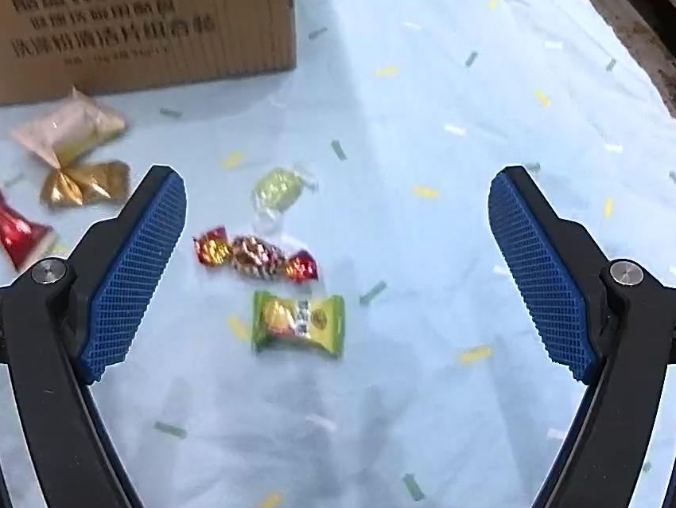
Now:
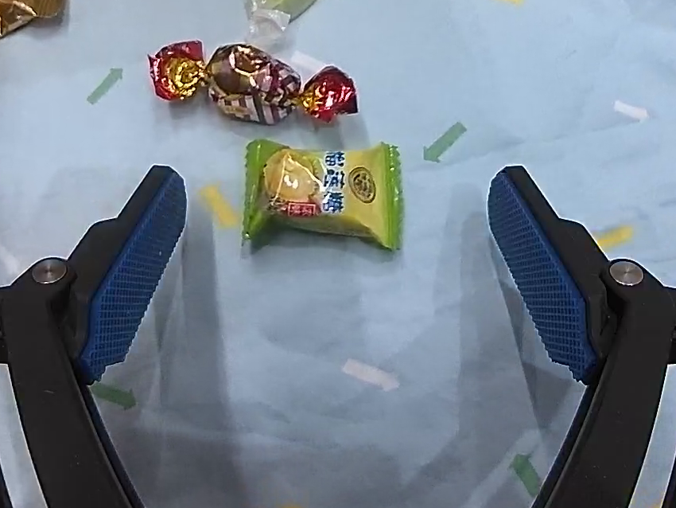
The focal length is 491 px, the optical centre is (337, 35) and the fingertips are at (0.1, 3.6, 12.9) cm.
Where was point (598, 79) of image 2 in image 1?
[485, 251]
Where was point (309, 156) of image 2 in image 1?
[289, 302]
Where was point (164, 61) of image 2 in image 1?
[203, 241]
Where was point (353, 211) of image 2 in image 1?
[313, 334]
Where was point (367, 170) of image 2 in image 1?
[323, 311]
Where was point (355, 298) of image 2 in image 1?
[314, 381]
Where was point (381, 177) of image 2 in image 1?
[331, 315]
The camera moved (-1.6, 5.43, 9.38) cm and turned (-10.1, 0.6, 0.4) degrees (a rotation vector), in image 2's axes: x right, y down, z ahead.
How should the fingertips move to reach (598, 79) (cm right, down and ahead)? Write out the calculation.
Same point in image 1: (485, 251)
Lens distortion: large, but it mostly cancels out here
With the camera's turn undone = (485, 251) rotated by (10.1, -0.6, -0.4) degrees = (472, 153)
Disparity in x = 472 − 598 = -126 px
Pixels from centre = 472 − 337 = 135 px
Depth = (focal length × move right − pixels from centre × move ahead) ÷ disparity = (491 × (-1.6) − 135 × 9.38) ÷ (-126) = (-785.6 − 1266.3) ÷ (-126) = -2051.9 ÷ (-126) = 16.3 cm
Right of the camera ≈ 9.6 cm
Down from the camera ≈ 1.6 cm
Offset = (right, down, depth) − fingertips = (9.6, 1.6, 16.3) − (0.1, 3.6, 12.9) = (9.5, -2.0, 3.4) cm
Between the fingers? no
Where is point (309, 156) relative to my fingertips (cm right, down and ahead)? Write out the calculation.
Same point in image 1: (289, 302)
Lens distortion: too large to triangulate
Estimated depth ≈ 12.4 cm
Right of the camera = (x − centre x) × depth ÷ focal length = (309 − 337) × 12.4 ÷ 491 = -0.7 cm
Down from the camera = (y − centre y) × depth ÷ focal length = (156 − 35) × 12.4 ÷ 491 = 3.1 cm
Offset = (right, down, depth) − fingertips = (-0.7, 3.1, 12.4) − (0.1, 3.6, 12.9) = (-0.8, -0.5, -0.5) cm
Between the fingers? yes
